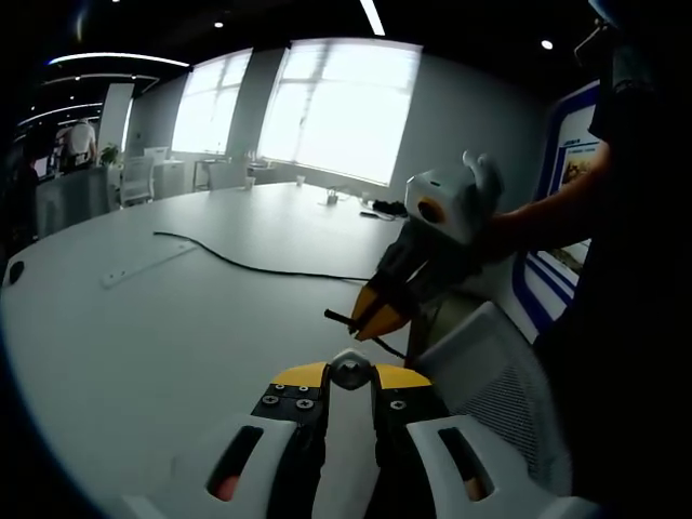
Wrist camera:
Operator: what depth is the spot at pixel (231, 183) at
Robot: Approx. 137 cm
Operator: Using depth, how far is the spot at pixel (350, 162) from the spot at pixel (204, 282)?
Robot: Approx. 244 cm
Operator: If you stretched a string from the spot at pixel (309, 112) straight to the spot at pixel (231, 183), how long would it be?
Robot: Approx. 177 cm
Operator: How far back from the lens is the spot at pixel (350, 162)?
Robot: Approx. 251 cm
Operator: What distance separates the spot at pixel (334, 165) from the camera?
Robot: Approx. 259 cm
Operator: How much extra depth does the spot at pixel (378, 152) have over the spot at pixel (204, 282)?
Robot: Approx. 195 cm
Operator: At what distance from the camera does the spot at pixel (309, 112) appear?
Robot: Approx. 246 cm
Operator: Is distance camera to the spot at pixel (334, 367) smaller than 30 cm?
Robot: Yes
